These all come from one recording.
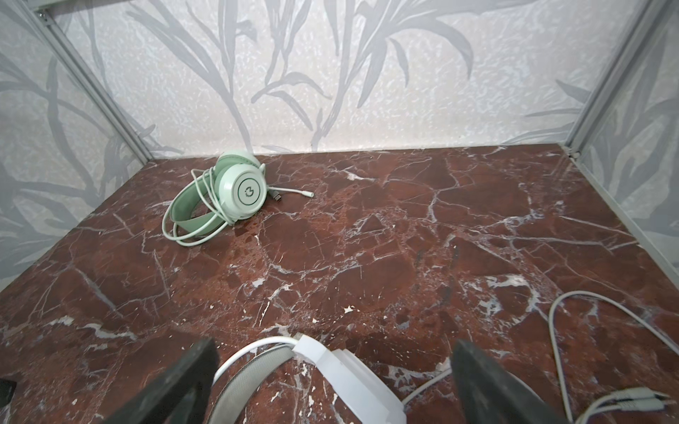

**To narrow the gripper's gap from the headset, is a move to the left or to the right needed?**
Left

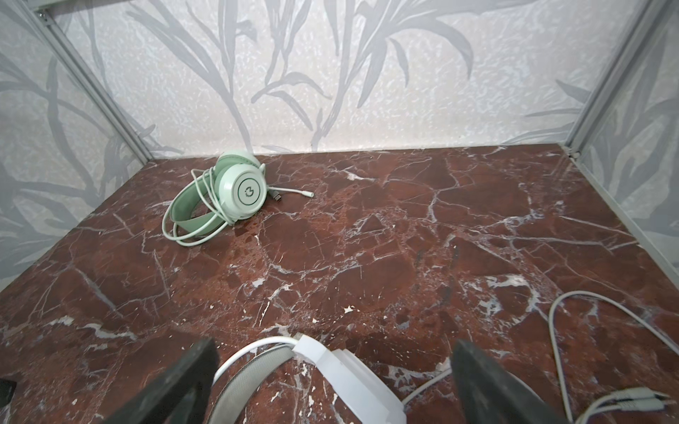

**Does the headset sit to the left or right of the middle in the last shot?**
Left

